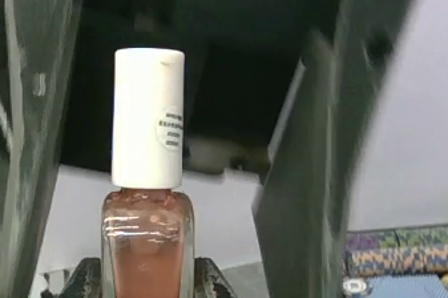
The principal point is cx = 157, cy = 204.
Determine the vector, in centimetres, from the camera's origin to the small polish bottle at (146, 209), with components along x right, y down, z forward.
-0.2, 0.1, 12.3
